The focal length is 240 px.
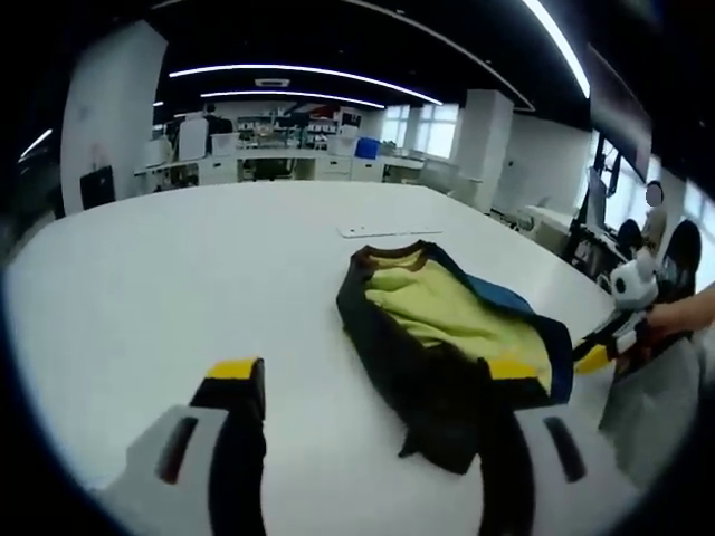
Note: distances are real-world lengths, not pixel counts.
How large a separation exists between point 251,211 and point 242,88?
5.778m

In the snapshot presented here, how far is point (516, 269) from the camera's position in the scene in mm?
506

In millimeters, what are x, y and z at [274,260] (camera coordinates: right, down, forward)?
(-161, -3, 384)

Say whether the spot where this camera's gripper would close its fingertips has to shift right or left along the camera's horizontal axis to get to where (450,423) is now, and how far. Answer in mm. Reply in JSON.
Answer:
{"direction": "right", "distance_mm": 71}

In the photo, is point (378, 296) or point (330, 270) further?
point (330, 270)

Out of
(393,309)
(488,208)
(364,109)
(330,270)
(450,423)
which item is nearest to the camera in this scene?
(450,423)

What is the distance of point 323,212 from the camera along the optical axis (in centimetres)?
63.6

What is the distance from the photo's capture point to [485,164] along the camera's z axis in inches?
149.29

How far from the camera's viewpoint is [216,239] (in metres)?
0.416

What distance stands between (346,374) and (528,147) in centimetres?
547.0

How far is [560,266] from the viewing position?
23.61 inches

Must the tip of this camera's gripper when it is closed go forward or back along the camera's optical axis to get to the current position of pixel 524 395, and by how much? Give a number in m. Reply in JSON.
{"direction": "back", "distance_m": 0.061}

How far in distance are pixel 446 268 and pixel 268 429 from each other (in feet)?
1.264

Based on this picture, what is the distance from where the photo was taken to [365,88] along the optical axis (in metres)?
5.091

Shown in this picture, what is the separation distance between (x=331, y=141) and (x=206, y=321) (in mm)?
2569

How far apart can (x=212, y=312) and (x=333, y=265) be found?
0.702 feet

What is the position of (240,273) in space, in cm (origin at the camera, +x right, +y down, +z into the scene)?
(-20.1, 1.6, 33.5)

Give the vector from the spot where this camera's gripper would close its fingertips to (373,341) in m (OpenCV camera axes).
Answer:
(0.008, 0.028, 0.104)

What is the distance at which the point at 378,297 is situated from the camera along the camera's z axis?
318mm

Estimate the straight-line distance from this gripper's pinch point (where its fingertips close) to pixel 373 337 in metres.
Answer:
0.111

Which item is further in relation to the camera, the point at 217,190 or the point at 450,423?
the point at 217,190

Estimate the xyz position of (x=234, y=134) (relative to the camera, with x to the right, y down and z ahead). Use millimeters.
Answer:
(-1299, -1245, 1770)

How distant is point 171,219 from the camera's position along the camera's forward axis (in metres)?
0.474

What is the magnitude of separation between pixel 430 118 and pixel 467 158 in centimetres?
203.6

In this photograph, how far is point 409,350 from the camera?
0.216m

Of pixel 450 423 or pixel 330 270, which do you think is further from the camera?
pixel 330 270

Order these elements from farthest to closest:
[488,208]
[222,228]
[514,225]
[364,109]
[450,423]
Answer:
[364,109] > [488,208] > [514,225] > [222,228] > [450,423]
